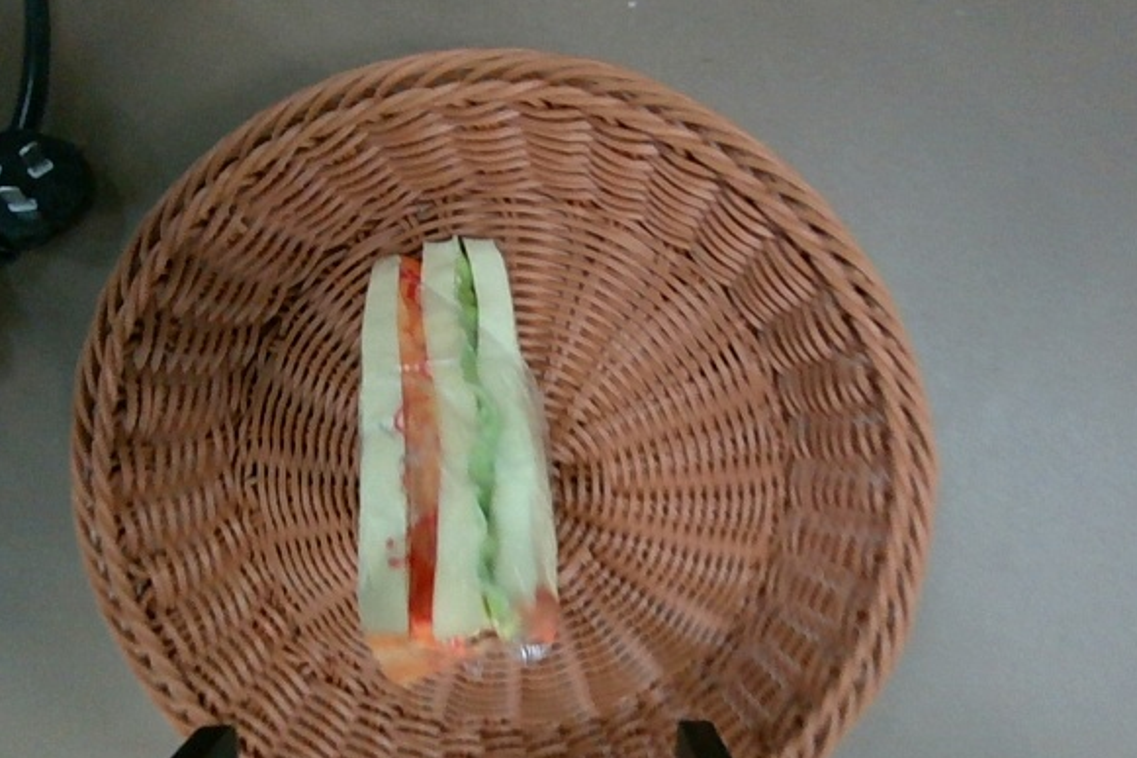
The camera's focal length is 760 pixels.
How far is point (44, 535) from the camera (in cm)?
32.2
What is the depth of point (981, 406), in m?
0.298
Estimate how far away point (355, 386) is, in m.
0.288
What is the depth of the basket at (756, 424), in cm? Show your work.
Actual size ≈ 28.6 cm
Edge pixels: (137, 674), (861, 256)
Size in the image = sqrt((861 - 137)^2 + (674 - 256)^2) = 836 px
Distance from the camera = focal length * actual size / size in the image = 760 * 28.6 / 836 = 26.0 cm
